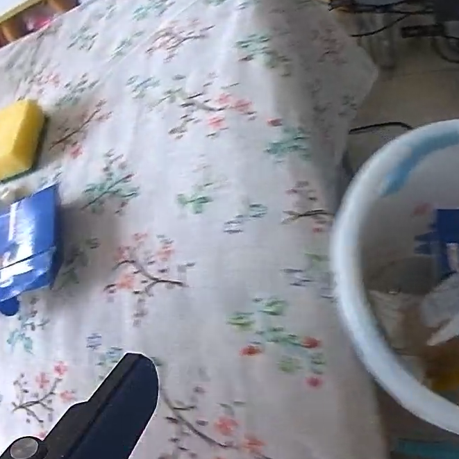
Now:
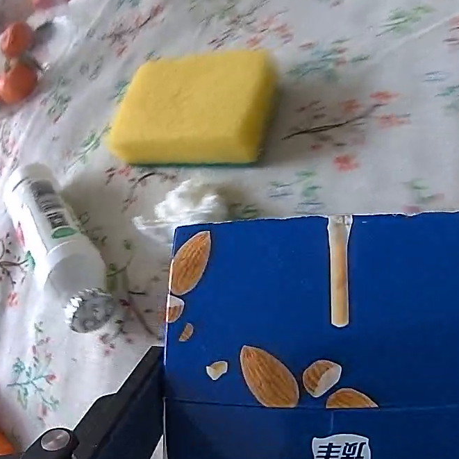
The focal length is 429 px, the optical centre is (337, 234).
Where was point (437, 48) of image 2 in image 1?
[139, 59]
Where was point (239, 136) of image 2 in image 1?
[14, 155]
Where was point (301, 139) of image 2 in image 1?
[57, 146]
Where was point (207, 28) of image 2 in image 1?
[17, 90]
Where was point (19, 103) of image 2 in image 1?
out of view
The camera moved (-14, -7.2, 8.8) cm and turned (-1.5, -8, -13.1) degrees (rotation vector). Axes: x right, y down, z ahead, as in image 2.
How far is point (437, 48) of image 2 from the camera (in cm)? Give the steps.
In image 1: (139, 59)
Lens distortion: too large to triangulate
Estimated depth ≈ 22.9 cm
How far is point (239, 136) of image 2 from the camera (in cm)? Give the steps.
In image 1: (14, 155)
Lens distortion: too large to triangulate
Estimated depth ≈ 18.9 cm
